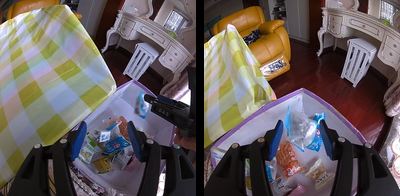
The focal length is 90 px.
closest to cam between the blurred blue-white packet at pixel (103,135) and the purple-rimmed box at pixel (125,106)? The blurred blue-white packet is in front.
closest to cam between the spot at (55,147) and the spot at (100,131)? The spot at (55,147) is in front.
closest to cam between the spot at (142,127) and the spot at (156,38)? The spot at (142,127) is in front.
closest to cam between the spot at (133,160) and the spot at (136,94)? The spot at (133,160) is in front.
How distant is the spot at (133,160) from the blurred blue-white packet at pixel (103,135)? About 0.139 meters.
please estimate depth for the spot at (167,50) The camera is 0.754 meters from the spot at (167,50).
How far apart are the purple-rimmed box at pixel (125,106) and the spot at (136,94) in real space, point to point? Looks like 0.072 meters.
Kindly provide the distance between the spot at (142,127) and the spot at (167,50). That's roughly 1.027 meters.
